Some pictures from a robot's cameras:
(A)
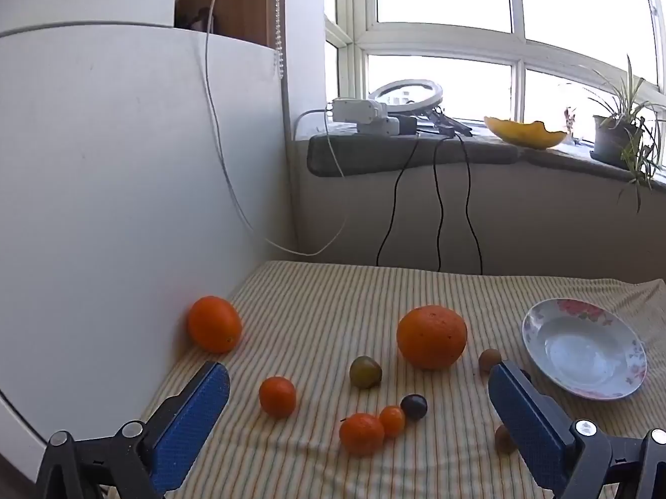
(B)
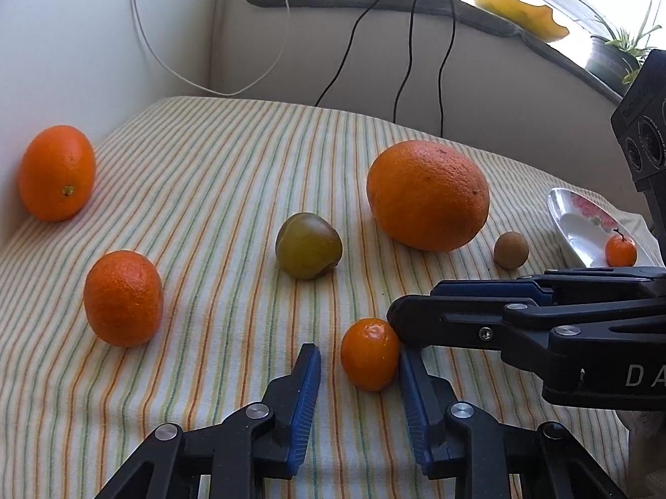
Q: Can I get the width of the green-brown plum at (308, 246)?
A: About 1.2 inches
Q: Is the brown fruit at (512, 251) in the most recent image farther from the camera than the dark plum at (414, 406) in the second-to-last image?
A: No
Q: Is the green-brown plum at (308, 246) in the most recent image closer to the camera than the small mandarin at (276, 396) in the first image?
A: Yes
